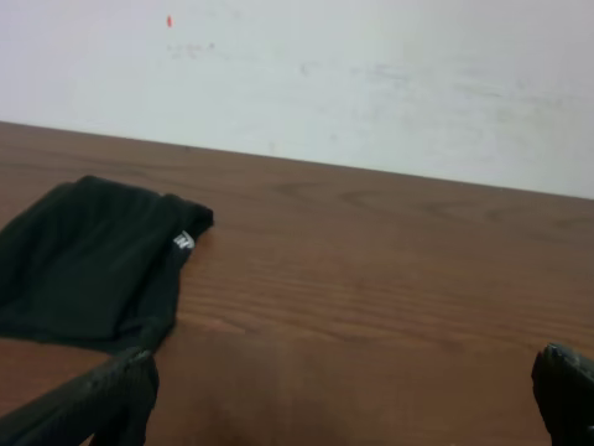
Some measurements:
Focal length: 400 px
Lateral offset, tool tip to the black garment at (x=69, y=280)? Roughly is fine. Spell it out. left by twenty-one centimetres
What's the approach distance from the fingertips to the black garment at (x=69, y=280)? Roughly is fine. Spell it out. eighteen centimetres
